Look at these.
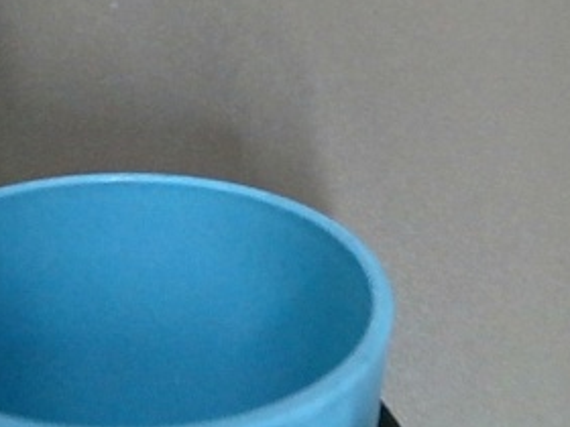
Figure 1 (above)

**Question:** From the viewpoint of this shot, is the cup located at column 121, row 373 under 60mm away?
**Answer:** No.

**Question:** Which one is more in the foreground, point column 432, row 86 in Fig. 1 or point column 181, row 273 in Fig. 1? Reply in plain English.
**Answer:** Point column 181, row 273 in Fig. 1, it seems.

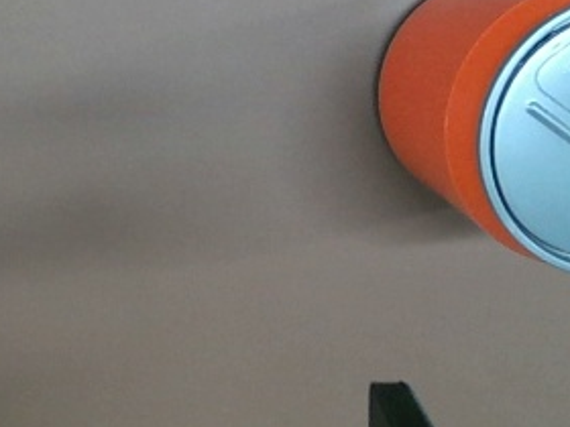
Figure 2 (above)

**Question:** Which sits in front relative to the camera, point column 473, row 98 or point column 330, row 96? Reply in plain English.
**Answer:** The closer one is point column 473, row 98.

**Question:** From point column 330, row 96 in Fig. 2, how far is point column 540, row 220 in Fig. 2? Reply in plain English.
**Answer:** Approximately 216mm.

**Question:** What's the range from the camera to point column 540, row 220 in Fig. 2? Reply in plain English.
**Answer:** It's about 479mm away.

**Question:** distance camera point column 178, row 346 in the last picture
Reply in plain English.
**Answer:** The camera is 686mm from point column 178, row 346 in the last picture.

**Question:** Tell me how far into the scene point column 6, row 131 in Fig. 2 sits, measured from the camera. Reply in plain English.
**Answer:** That's 613mm.

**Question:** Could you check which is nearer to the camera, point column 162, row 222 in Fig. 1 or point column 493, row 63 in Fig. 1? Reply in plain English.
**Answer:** Going with point column 162, row 222 in Fig. 1.

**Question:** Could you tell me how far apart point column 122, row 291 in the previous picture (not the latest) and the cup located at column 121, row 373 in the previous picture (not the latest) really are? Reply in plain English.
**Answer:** Estimated: 17mm.

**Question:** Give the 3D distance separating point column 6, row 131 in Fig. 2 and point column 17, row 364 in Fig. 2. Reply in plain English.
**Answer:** The distance is about 204mm.

